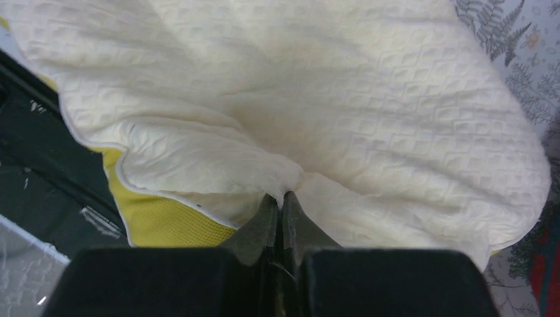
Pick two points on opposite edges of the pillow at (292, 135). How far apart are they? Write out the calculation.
Real size ≈ 33.5 cm
Edges: (72, 135), (535, 135)
Apparent size = 535 − 72 = 463 px
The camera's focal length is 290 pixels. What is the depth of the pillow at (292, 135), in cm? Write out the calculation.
Depth = focal length × real size ÷ apparent size = 290 × 33.5 ÷ 463 = 21.0 cm
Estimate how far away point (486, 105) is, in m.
0.224
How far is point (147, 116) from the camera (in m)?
0.177
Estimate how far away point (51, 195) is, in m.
0.294
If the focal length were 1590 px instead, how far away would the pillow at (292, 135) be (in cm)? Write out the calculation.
Depth = focal length × real size ÷ apparent size = 1590 × 33.5 ÷ 463 = 115.0 cm
